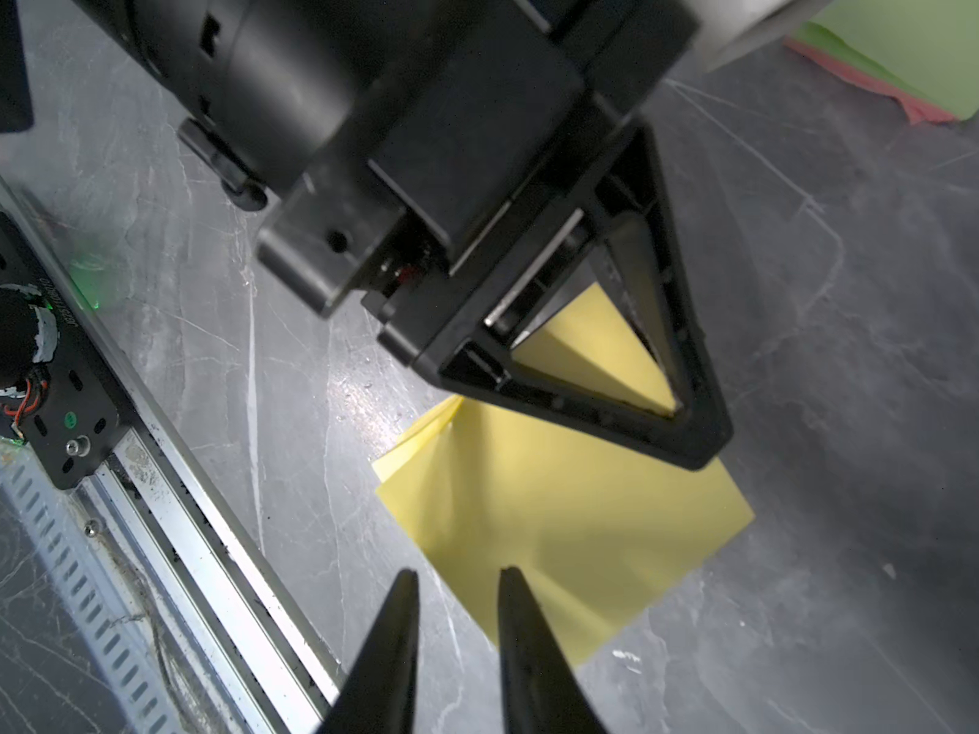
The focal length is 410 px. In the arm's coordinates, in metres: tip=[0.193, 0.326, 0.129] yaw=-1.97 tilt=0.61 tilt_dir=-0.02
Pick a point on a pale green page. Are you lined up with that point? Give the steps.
Pale green page: pixel (931, 34)
Where the gripper would land if it went straight down: (470, 553)
Offset right in the picture ≈ 0.177 m
Offset up in the picture ≈ 0.183 m
Picture right, in the arm's axes = (cos(yaw), sin(yaw)) = (cos(-1.97), sin(-1.97)) = (-0.389, -0.921)
Picture up, in the arm's axes = (-sin(yaw), cos(yaw)) = (0.921, -0.389)
Move = offset right * picture right + offset up * picture up = 0.177 * (-0.389, -0.921) + 0.183 * (0.921, -0.389) = (0.100, -0.234) m
Goal = tip + move = (0.193, 0.326) + (0.100, -0.234) = (0.293, 0.092) m
Length of the move = sqrt(0.100^2 + (-0.234)^2) = 0.254 m
Lined up (within 0.02 m)? 0.254 >= 0.02, so no
